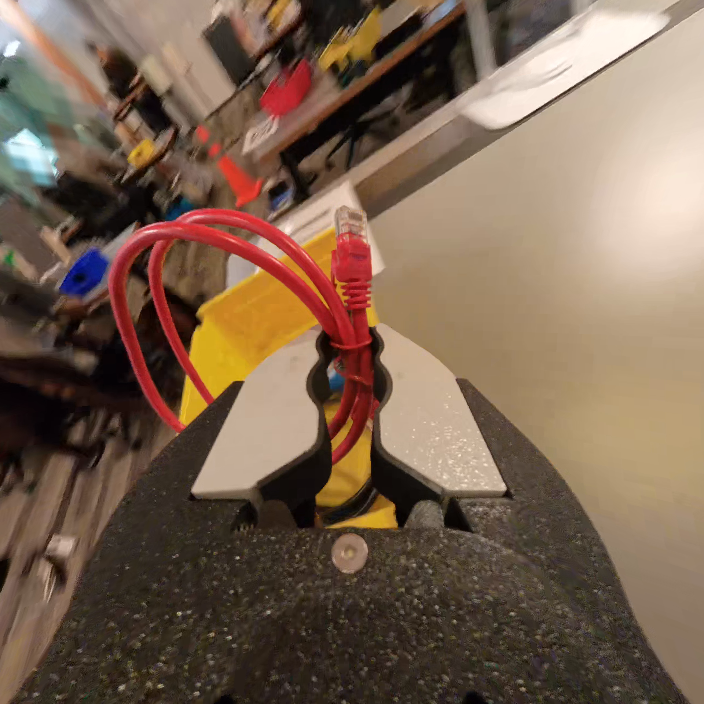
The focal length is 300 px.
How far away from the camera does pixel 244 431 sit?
0.250 ft

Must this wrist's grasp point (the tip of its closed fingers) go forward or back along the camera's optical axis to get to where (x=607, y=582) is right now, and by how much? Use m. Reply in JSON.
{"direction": "back", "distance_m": 0.094}

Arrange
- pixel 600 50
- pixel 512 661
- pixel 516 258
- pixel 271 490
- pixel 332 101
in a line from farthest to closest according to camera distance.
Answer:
pixel 332 101
pixel 600 50
pixel 516 258
pixel 271 490
pixel 512 661

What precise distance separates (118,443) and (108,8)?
735.8 centimetres

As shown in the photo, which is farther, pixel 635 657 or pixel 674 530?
pixel 674 530

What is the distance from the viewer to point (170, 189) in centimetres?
437.8

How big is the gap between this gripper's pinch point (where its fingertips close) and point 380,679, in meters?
0.118

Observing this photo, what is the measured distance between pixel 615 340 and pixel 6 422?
2.327 metres

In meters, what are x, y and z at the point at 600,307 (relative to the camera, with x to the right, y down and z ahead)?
(0.221, -0.040, 0.263)

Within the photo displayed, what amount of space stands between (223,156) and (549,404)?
3587 millimetres

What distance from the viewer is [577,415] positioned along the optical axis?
0.233 m

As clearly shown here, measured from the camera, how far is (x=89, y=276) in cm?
180.9

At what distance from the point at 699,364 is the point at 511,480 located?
0.863 feet

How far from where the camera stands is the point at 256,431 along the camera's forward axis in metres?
0.076

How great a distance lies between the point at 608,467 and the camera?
21.0 cm

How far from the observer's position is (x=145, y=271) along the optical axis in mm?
2086

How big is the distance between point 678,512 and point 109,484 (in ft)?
8.488

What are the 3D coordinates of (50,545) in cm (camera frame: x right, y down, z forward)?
(-184.5, 118.4, 180.5)

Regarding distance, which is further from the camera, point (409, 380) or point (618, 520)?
point (618, 520)

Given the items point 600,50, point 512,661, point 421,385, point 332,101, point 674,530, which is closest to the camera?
point 512,661

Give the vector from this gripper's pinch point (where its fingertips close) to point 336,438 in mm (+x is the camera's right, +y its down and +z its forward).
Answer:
(-14, 94, 145)

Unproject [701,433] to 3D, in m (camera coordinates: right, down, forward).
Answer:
(0.233, 0.054, 0.197)

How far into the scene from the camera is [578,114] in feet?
1.271

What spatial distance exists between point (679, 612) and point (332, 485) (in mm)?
240

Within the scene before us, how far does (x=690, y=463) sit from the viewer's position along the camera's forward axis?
193 mm

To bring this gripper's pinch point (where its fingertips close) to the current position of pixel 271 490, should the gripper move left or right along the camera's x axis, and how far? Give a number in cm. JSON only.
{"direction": "left", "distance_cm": 1.7}

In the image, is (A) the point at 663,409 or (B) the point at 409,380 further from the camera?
(A) the point at 663,409
